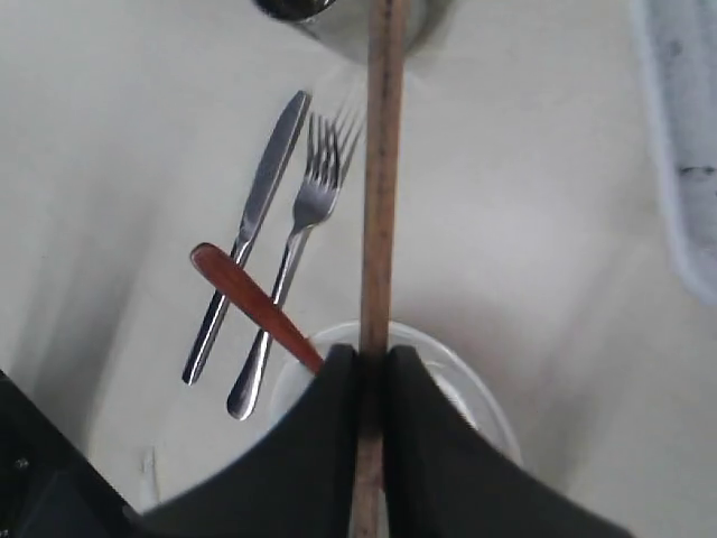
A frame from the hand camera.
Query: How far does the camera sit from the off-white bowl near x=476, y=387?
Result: Looking through the camera, the off-white bowl near x=476, y=387 is about 26.8 cm away.
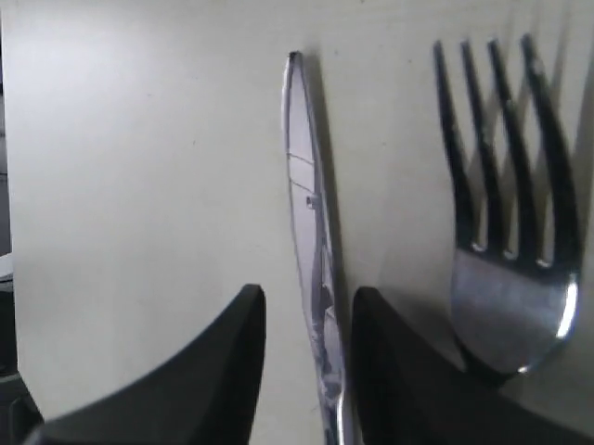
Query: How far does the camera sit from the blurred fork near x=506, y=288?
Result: Looking through the camera, the blurred fork near x=506, y=288 is about 9.6 cm away.
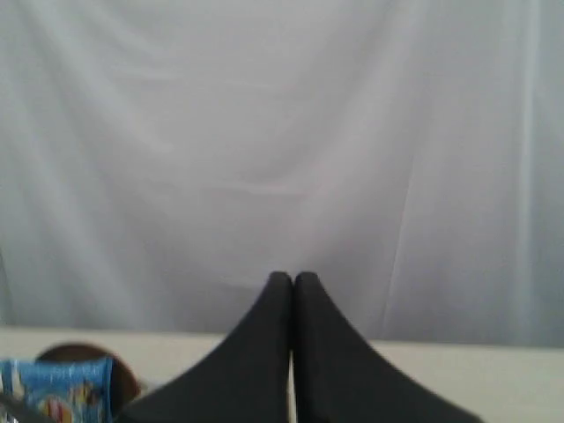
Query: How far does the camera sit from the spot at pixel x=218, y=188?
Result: Looking through the camera, the spot at pixel x=218, y=188 is about 80.0 cm away.
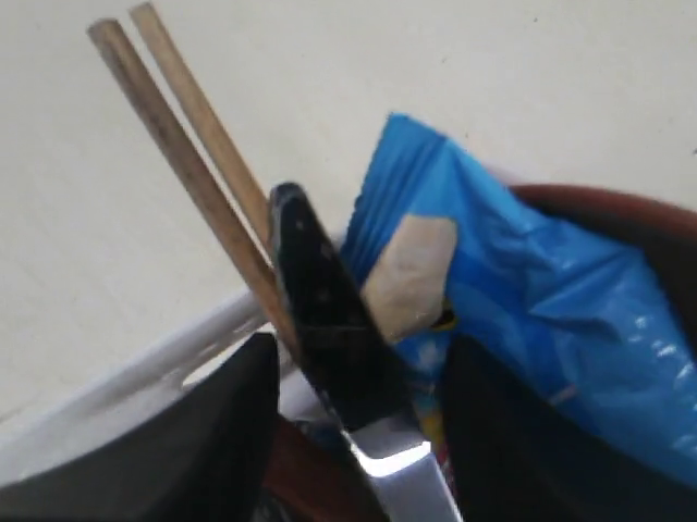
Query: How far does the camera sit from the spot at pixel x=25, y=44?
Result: Looking through the camera, the spot at pixel x=25, y=44 is about 23.1 cm away.
